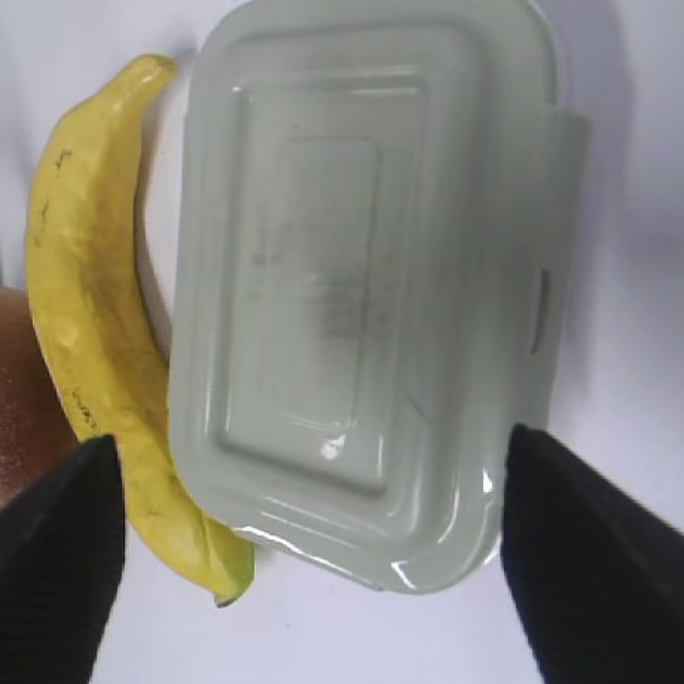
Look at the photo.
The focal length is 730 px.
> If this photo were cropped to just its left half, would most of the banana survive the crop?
yes
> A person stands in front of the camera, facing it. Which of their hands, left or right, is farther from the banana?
left
